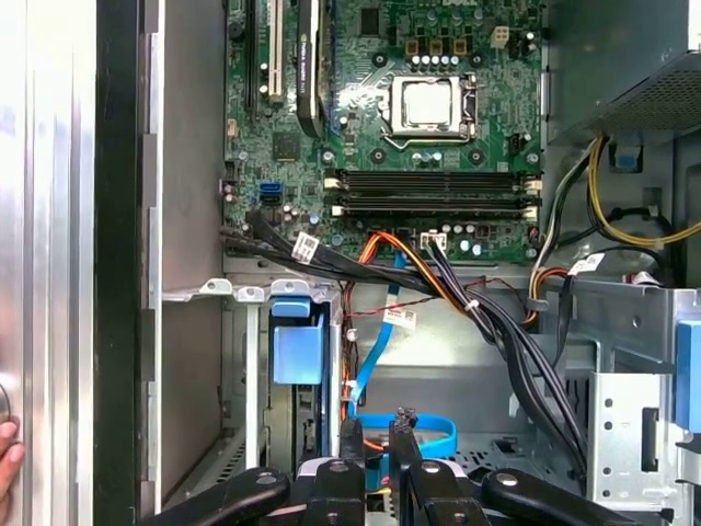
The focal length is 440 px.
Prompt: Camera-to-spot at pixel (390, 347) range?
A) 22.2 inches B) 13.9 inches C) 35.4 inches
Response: B

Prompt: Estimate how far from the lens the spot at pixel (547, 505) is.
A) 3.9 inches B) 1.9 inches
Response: A

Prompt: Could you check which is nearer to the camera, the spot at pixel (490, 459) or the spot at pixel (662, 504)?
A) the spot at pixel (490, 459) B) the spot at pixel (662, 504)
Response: B

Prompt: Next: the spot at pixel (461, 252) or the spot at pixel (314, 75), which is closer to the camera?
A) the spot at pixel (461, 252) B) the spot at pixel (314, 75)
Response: B

